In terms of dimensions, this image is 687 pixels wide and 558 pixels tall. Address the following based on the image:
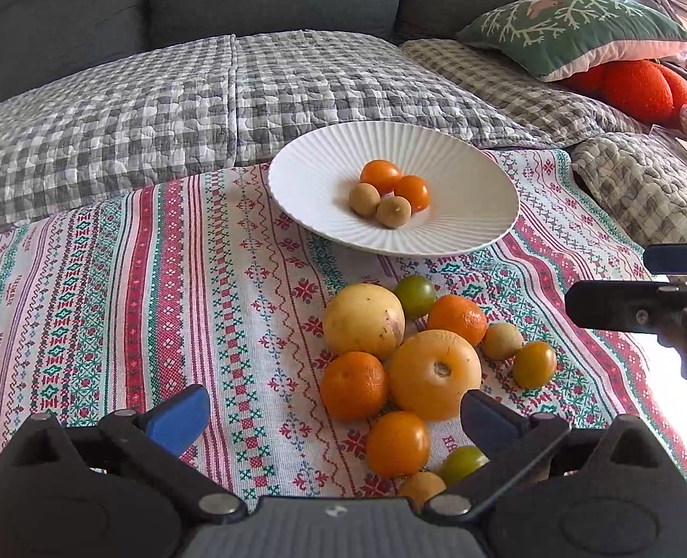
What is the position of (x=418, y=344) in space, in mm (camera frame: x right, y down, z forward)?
(40, 34, 203)

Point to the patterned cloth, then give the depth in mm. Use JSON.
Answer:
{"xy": [137, 309], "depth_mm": 245}

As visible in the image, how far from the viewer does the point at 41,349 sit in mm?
221

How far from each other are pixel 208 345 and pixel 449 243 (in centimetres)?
17.7

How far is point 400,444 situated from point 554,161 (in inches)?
14.82

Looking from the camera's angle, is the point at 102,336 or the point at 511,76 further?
the point at 511,76

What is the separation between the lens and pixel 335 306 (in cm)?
22.8

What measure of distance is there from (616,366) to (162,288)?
334 millimetres

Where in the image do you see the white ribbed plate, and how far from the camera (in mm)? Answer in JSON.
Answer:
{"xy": [478, 235], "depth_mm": 278}

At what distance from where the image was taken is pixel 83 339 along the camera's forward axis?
23.0 centimetres

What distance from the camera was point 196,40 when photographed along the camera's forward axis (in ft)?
2.25

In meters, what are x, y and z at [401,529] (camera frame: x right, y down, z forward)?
(0.009, 0.039, 0.052)

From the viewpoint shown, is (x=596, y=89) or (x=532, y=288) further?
(x=596, y=89)

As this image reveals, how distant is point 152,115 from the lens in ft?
1.18

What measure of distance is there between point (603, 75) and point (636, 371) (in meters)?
0.54

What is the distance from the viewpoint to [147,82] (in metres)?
0.43

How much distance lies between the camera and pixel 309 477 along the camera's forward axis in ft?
0.59

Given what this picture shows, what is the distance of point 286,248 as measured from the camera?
303 mm

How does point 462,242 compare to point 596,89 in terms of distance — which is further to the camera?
point 596,89
